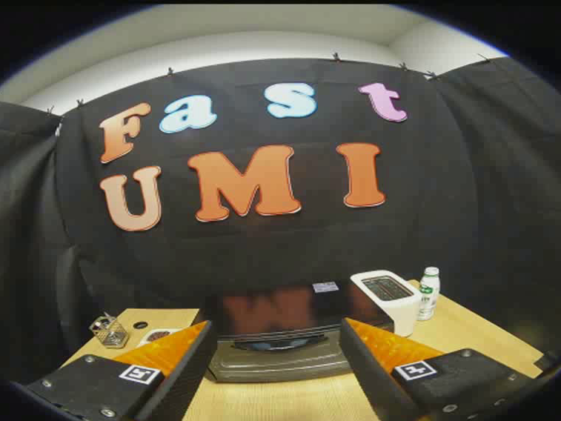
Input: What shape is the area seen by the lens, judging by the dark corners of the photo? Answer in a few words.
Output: Rounded, like a circle
Input: Taking 24cm as the threshold, is the point at (244, 330) beyond it from the camera?
Output: Yes
Input: Let me know the depth of the point at (243, 117). Measure in cm.
Output: Around 80.7cm
Input: The counter @ (270, 409) and the point at (330, 264): which is further from the camera?
Output: The point at (330, 264)
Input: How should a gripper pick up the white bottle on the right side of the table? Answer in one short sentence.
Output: Grip it gently around the middle of its body and keep it upright.
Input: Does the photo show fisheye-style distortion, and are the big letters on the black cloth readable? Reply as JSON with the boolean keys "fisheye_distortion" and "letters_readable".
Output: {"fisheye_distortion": true, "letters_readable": true}
